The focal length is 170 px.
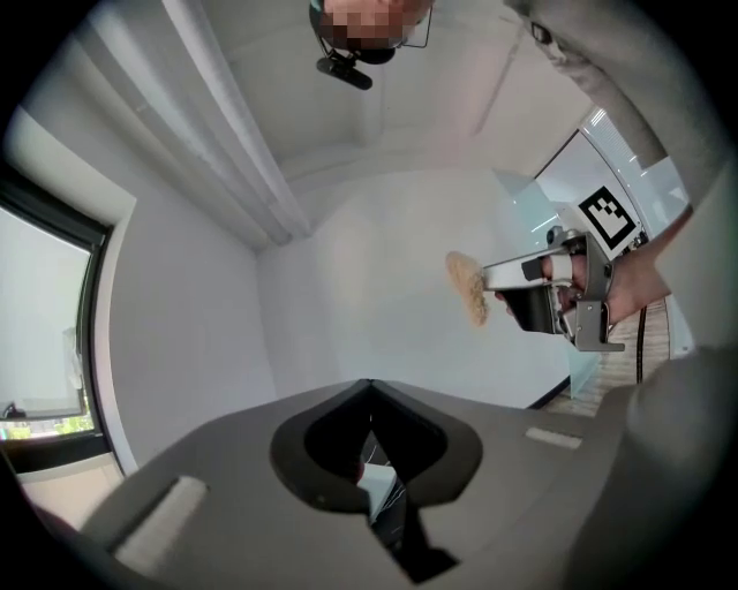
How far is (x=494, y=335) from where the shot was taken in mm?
1069

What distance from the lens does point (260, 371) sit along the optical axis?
1.014 meters

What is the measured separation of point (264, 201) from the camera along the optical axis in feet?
2.834

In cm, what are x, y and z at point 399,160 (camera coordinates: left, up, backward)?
(-30.5, 128.0, -141.5)

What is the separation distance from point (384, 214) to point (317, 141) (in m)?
1.225

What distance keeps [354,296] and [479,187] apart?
4.929ft

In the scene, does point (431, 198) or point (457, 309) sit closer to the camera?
point (457, 309)

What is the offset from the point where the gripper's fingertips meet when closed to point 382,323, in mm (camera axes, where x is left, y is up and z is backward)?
(-88, -140, -1023)

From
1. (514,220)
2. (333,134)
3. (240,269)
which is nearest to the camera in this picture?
(240,269)

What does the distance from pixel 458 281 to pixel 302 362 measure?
1193 mm

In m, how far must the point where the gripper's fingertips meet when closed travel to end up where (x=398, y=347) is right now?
1.051

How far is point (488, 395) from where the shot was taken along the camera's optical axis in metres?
1.000

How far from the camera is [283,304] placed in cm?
119.6

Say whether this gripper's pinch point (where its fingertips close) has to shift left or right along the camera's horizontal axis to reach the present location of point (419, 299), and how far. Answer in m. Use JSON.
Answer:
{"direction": "right", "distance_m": 0.339}

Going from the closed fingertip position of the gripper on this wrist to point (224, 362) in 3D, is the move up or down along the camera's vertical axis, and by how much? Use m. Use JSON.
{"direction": "down", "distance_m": 0.315}

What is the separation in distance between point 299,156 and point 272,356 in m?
2.007

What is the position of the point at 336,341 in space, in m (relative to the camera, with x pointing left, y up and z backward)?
(0.211, -0.320, -1.132)

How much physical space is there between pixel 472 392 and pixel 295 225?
171.3cm

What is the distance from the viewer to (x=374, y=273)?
119.6cm

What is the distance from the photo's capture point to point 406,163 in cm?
140.1

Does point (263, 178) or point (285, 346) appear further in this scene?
point (285, 346)

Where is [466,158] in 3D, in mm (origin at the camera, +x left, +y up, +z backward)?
(-1022, 1408, -1387)

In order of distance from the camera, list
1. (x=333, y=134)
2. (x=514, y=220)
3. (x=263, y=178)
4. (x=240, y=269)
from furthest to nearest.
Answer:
(x=333, y=134)
(x=514, y=220)
(x=240, y=269)
(x=263, y=178)

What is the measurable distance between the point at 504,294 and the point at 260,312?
142.3 centimetres

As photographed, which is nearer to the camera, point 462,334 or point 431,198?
point 462,334

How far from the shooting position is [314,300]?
3.908 feet

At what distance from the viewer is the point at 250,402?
82.9 cm
